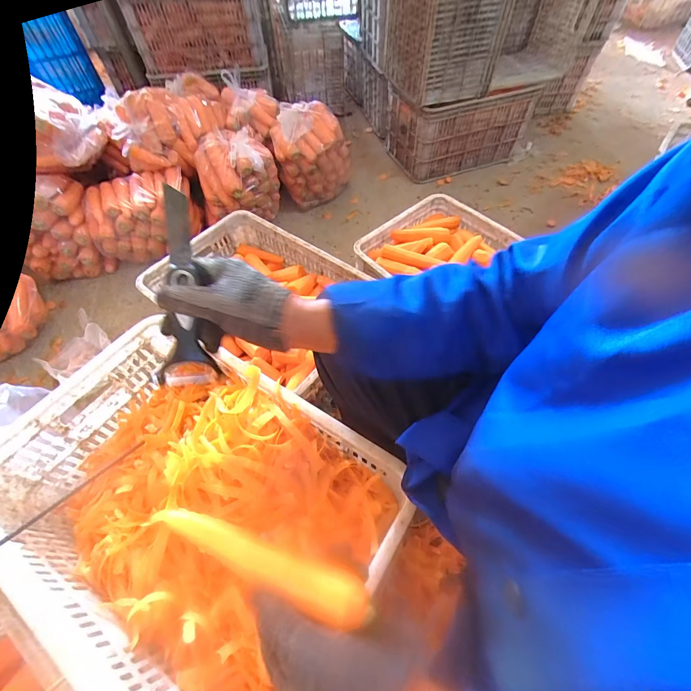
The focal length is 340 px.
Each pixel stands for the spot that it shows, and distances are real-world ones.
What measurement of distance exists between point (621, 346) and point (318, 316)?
0.760ft

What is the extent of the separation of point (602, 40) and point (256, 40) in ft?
5.308

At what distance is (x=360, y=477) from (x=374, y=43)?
2.325 metres

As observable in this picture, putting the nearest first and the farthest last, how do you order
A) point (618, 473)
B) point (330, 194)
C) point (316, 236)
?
point (618, 473) < point (316, 236) < point (330, 194)

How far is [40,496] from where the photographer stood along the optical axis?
65.0cm

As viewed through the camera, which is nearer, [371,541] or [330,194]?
[371,541]

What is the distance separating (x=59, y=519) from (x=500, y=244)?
115.8 cm

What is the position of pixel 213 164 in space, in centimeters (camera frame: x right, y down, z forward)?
(-44.6, -61.2, 115.3)

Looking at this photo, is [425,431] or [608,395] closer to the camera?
[608,395]

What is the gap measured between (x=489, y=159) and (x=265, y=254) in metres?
1.153

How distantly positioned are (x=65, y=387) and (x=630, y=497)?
2.578 feet

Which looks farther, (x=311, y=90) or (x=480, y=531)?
(x=311, y=90)

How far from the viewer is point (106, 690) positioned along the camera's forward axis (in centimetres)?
39.5

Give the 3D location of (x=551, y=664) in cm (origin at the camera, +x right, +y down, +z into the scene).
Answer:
(12.1, 18.8, 20.1)

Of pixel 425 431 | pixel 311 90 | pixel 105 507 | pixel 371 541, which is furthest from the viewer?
pixel 311 90

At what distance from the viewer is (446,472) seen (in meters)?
0.365

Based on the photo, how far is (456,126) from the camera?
1.320m

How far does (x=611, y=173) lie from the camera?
59.95 inches

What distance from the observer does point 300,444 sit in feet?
1.812

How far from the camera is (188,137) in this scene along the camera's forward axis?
1.234m

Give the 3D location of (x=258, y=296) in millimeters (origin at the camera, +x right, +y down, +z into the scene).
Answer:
(-81, -45, 321)

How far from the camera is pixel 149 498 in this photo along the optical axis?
0.590 meters

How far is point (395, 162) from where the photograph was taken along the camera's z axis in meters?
1.591
